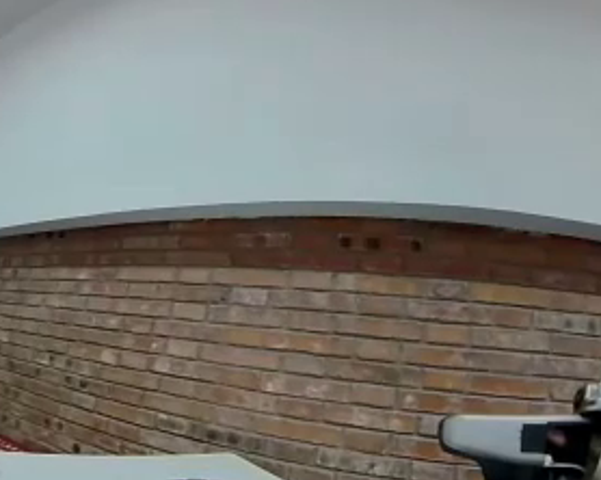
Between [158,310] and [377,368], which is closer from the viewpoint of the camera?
[377,368]

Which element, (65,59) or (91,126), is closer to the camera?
(91,126)

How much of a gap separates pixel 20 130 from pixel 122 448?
151.7 centimetres

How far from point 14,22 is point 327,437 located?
3086 mm

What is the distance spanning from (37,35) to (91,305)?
1.852 meters

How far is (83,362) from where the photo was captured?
2.919 feet

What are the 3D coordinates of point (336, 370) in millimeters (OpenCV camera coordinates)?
(106, 333, 836)

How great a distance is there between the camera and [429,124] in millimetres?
919

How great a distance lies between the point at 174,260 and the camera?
0.998 metres

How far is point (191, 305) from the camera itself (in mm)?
934

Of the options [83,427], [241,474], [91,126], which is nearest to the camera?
[241,474]

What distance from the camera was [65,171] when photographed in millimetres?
1028

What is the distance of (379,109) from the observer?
95.0 cm

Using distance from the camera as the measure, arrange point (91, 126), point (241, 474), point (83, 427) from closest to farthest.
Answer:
point (241, 474) < point (83, 427) < point (91, 126)

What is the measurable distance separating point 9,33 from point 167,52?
179.8 cm

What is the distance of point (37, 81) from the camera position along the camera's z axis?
51.33 inches

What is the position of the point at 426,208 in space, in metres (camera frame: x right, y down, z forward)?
(0.314, -0.082, 0.862)

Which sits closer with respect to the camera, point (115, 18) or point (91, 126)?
point (91, 126)

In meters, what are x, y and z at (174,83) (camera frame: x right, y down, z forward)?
(-0.409, -0.578, 1.091)

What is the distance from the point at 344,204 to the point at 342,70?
440 millimetres

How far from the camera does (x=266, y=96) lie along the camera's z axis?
3.306 feet

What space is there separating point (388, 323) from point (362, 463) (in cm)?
36.5

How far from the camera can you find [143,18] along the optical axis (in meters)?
1.293
